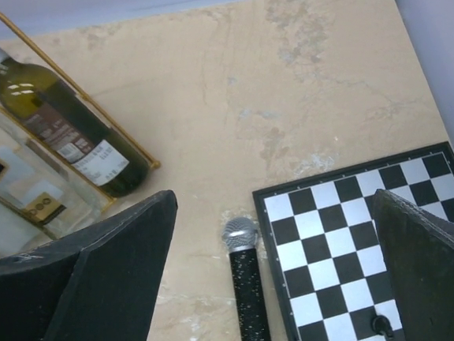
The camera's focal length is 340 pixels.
Distance of the green wine bottle @ [37, 96] from the lens? Reply in plain English. -> It's 413 millimeters away.
remaining fingertip advance to the chessboard @ [332, 277]? Reply in plain English. -> Approximately 119 millimeters.
how far forward along the approach axis is the microphone @ [241, 234] relative to the finger tips
Reply in plain English. -> Estimated 161 millimeters.
How far across, left or right, is the microphone @ [241, 234] from the jaws? Reply in plain English. -> From here, 45 millimeters left.
You're trying to reach the chessboard @ [332, 277]. Move left or right? Reply in plain English. -> I'd say right.
Before grasping the green wine bottle @ [37, 96], should you move the gripper right? True or false? -> False.
